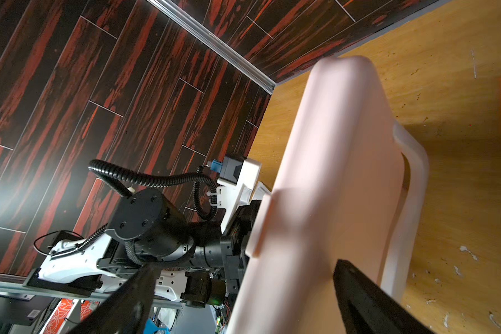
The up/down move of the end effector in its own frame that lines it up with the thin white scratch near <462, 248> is 9.4 cm down.
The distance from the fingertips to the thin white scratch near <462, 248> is 29.3 cm.
